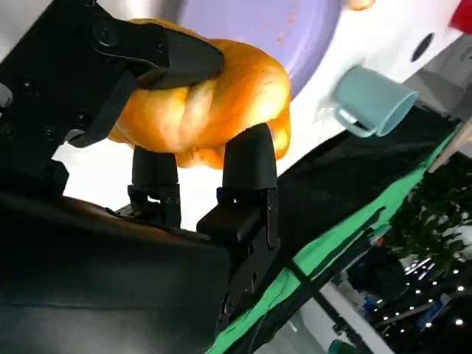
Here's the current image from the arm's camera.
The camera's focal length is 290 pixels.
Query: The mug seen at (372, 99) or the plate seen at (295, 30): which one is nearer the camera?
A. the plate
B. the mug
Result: A. the plate
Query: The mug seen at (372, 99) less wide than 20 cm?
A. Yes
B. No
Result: A. Yes
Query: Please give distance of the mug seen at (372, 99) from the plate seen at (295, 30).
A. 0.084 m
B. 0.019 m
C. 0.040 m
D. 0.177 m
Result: D. 0.177 m
